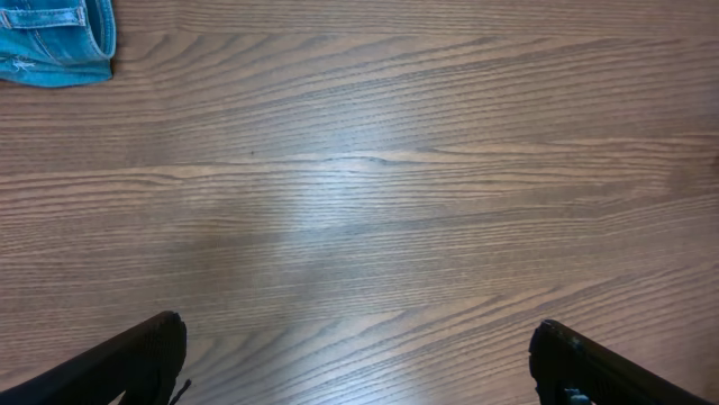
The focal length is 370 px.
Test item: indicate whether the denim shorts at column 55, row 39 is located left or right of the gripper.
Left
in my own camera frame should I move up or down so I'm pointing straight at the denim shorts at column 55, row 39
Up
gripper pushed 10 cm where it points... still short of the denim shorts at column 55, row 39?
Yes
